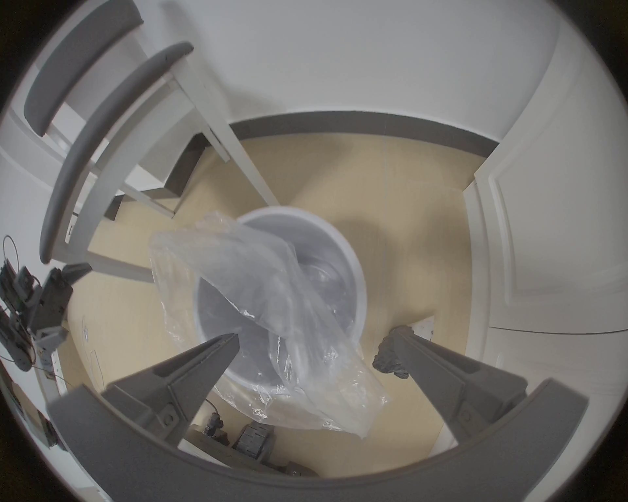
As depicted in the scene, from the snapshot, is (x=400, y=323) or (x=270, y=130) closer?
(x=400, y=323)

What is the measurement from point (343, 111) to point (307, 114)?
122 millimetres

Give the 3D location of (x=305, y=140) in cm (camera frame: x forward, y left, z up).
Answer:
(55.5, 3.1, 40.9)

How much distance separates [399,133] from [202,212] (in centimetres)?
76.4

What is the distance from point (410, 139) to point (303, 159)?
0.40 m

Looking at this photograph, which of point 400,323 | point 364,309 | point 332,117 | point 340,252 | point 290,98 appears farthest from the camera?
point 332,117

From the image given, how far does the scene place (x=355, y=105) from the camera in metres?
0.42

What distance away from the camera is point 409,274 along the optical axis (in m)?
0.39

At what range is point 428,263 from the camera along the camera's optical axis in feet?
1.27

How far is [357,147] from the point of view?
20.17 inches

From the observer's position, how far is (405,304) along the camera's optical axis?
37.3cm

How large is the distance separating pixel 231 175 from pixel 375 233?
1.791 ft

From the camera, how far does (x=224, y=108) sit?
1.529 feet

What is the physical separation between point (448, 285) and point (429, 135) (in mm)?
502

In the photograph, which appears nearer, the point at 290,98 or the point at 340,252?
the point at 340,252

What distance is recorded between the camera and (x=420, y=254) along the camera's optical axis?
39.7 centimetres

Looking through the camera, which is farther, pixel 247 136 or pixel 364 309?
pixel 247 136

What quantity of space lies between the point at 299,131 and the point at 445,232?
60.3 cm

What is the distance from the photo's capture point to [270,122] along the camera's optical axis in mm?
527

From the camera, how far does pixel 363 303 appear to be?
16.7cm

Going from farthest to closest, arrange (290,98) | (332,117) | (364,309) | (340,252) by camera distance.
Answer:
(332,117) > (290,98) > (340,252) > (364,309)

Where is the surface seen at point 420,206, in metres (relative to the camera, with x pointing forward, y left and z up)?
(0.428, -0.303, 0.129)

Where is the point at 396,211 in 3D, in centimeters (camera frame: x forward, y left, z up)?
(43.5, -22.9, 10.8)
